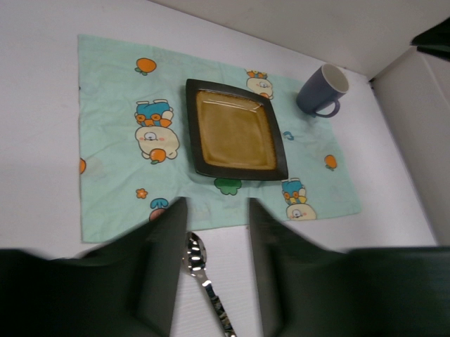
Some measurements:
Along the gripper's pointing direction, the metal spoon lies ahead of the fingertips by 6.4 centimeters.
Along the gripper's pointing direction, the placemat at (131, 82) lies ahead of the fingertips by 33.6 centimeters.
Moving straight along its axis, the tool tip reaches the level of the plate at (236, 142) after 28.9 centimeters.
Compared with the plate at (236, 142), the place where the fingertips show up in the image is lower.
